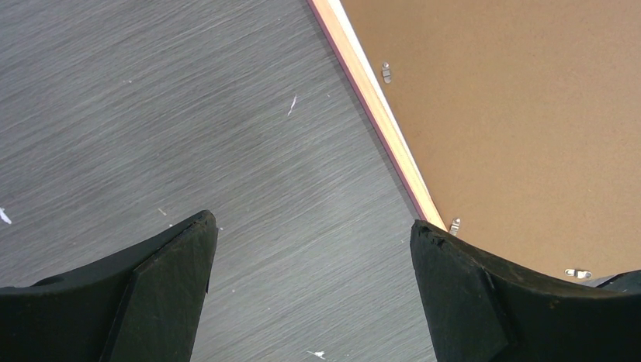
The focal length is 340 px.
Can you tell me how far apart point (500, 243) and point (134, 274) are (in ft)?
1.373

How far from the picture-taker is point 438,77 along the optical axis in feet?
1.268

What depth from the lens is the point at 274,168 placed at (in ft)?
1.246

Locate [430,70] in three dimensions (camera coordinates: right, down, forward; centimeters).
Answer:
(12.6, -12.8, 38.5)

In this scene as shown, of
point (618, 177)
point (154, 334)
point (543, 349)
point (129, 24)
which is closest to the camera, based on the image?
point (543, 349)

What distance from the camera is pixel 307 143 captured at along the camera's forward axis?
382 millimetres

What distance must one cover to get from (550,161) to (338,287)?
11.73 inches

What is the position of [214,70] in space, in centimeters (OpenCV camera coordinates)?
(-11.6, -12.2, 36.8)

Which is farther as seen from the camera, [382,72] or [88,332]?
[382,72]

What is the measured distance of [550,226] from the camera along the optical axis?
0.407 meters

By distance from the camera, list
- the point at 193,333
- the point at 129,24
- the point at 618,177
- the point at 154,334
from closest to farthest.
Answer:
the point at 154,334 < the point at 193,333 < the point at 129,24 < the point at 618,177

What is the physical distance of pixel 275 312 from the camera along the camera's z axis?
38.9cm

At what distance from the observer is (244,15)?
0.367m

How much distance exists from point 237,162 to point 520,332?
0.340 metres

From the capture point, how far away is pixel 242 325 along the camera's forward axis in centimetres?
38.6

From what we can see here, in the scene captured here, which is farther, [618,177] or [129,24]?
[618,177]

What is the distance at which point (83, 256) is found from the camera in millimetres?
365

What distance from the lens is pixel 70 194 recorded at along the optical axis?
36.1 cm

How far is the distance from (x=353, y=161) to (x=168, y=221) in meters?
0.219

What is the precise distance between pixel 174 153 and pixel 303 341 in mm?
262

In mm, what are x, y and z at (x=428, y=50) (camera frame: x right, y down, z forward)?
(124, -149, 383)

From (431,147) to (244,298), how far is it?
0.914ft

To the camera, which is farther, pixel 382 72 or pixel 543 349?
pixel 382 72
